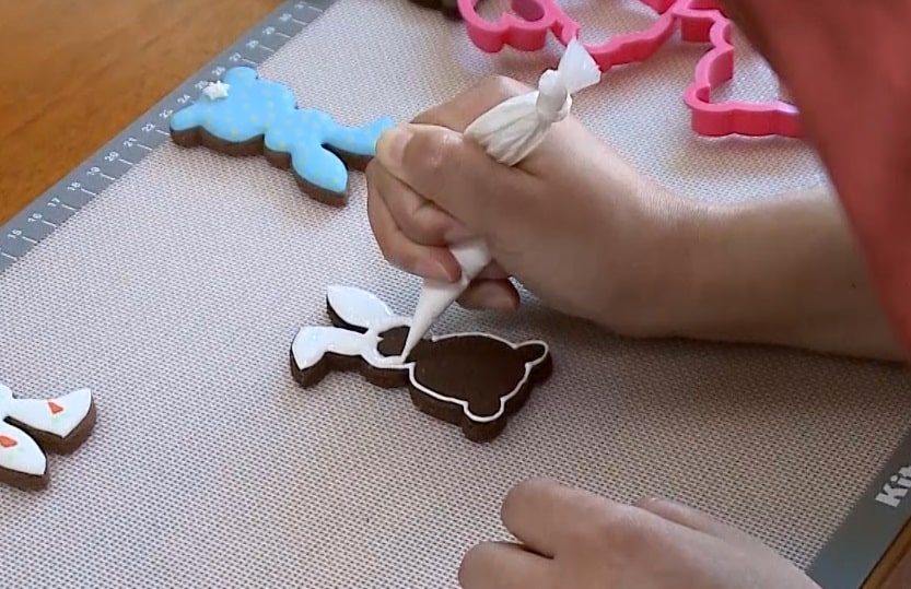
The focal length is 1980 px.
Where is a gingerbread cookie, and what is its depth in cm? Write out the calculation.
Pixel: (429, 369)
Edges: (300, 330), (529, 391)
Span in the image = √((529 − 300)² + (391 − 330)²) = 237 px
True span ≈ 8.1 cm
Distance from the camera = focal length × true span ÷ span in the image = 1980 × 8.1 ÷ 237 = 67.7 cm
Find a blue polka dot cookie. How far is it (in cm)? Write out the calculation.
Pixel: (278, 132)
Edges: (188, 106), (368, 161)
Span in the image = √((368 − 188)² + (161 − 106)²) = 188 px
True span ≈ 7.3 cm
Distance from the camera = focal length × true span ÷ span in the image = 1980 × 7.3 ÷ 188 = 76.9 cm
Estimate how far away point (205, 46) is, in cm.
83.0
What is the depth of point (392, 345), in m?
0.682
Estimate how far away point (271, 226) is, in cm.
74.0
